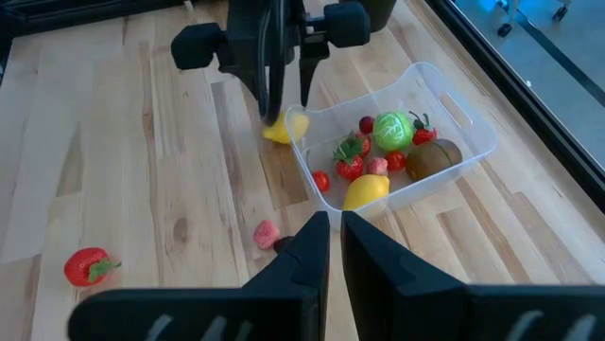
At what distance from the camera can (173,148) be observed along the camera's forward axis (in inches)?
16.25

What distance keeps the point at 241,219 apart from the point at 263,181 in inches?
2.16

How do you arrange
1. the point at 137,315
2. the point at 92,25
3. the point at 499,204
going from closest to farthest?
the point at 137,315, the point at 499,204, the point at 92,25

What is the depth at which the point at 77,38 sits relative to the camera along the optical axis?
0.535 m

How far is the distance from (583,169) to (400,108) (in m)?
0.229

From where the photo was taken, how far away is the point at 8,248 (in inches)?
13.64

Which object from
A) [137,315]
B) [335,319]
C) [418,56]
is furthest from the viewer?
[418,56]

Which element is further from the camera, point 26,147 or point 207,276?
point 26,147

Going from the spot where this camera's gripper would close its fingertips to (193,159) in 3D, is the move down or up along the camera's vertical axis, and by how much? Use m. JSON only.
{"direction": "up", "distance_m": 0.034}

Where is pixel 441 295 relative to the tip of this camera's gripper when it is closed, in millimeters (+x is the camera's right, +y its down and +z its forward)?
(7, -2, -68)

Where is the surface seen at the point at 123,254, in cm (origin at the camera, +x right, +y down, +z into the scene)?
(-20.8, 9.3, 34.1)

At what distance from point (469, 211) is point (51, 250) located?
0.483 metres

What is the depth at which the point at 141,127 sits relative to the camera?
0.432 m

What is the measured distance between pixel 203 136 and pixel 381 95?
0.260 meters

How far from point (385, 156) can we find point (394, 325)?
35.0 centimetres

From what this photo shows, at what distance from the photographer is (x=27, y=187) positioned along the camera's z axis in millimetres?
386

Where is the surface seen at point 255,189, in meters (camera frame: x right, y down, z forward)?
(-0.065, 0.023, 0.379)

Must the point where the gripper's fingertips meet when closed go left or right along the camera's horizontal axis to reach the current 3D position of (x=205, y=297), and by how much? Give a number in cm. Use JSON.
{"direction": "left", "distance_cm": 2.2}

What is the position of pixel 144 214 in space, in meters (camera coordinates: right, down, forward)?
(-0.197, 0.051, 0.365)

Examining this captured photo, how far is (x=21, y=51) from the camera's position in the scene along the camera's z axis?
0.519 m

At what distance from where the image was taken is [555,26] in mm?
2030

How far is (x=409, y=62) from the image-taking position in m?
0.484

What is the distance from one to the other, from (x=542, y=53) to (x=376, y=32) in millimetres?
2001

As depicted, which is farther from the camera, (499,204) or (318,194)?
(499,204)

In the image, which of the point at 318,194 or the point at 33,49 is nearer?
the point at 318,194

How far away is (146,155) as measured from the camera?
1.337ft

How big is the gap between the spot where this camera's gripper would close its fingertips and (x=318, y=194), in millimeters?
219
